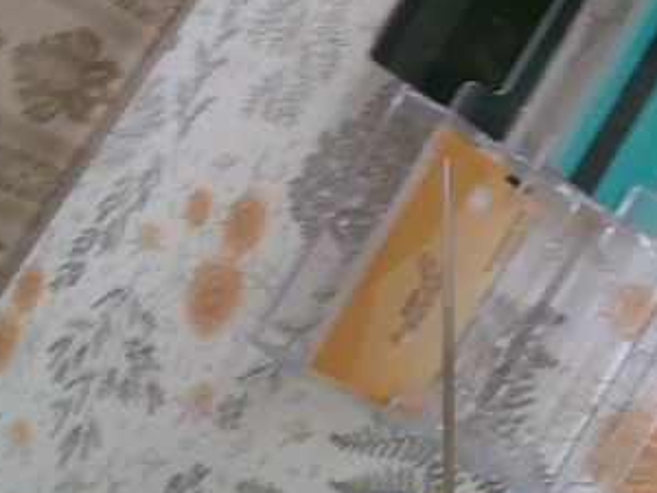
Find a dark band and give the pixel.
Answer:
(640, 84)

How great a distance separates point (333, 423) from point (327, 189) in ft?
0.381

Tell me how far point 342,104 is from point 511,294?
146mm

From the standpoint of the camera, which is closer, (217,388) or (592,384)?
(592,384)

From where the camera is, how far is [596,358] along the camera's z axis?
0.320m

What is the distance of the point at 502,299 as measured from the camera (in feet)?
1.153

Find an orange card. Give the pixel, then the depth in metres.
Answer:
(419, 292), 0.288 metres

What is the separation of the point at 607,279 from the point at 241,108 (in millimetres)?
240

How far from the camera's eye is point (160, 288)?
48.2 centimetres

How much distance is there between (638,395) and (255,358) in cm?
19.2

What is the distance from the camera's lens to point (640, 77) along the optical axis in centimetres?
27.1

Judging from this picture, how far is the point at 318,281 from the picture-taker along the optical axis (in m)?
0.415

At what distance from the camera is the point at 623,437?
0.305m

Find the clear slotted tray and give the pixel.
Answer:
(588, 367)

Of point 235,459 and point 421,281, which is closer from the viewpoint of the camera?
point 421,281

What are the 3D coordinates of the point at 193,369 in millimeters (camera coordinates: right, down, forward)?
(-68, 63, 449)

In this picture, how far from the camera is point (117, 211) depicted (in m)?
0.525

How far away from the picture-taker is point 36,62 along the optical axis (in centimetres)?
54.4

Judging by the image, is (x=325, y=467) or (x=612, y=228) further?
(x=325, y=467)

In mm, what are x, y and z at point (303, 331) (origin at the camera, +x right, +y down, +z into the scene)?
(-11, 41, 412)

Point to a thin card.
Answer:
(445, 347)
